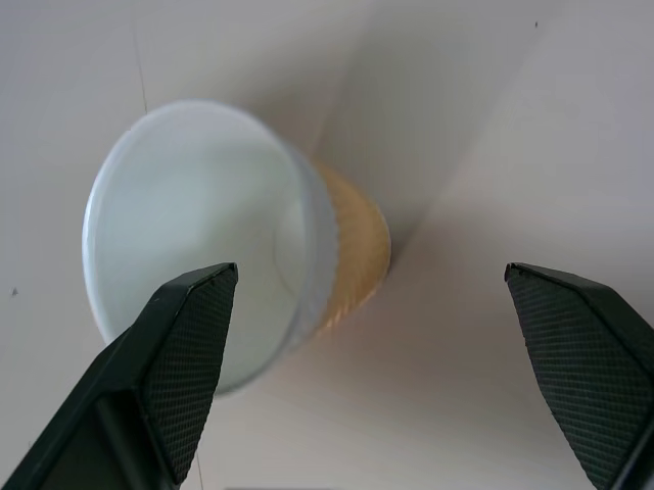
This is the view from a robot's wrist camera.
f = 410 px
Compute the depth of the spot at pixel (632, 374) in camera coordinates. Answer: Roughly 6.2 cm.
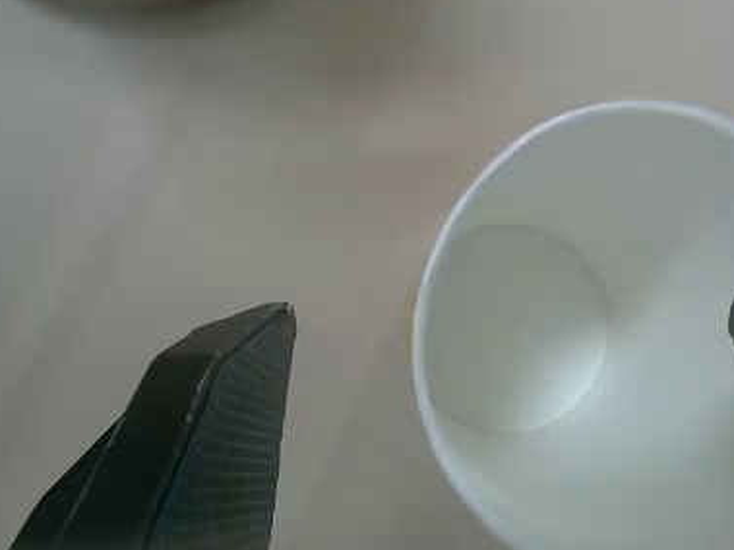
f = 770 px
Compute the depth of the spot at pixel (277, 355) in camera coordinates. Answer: Roughly 9.5 cm.
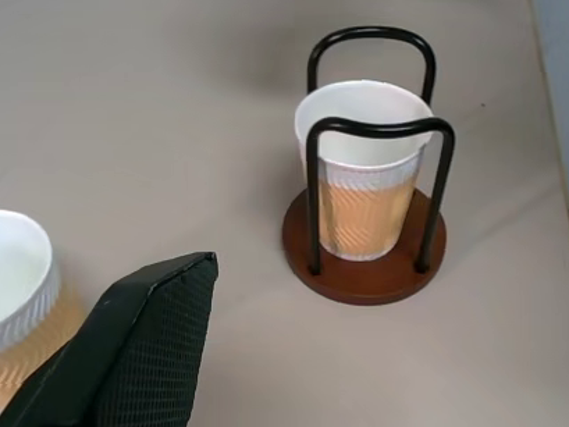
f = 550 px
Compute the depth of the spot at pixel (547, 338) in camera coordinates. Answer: Roughly 29.3 cm.
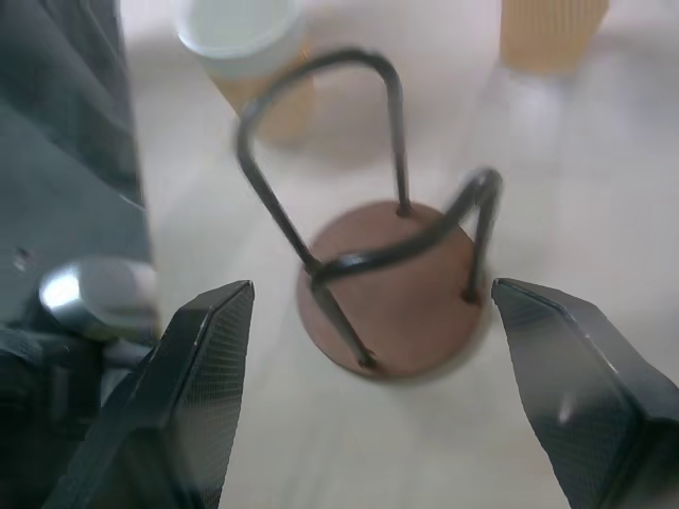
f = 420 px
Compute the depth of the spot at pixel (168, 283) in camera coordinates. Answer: Roughly 26.9 cm.
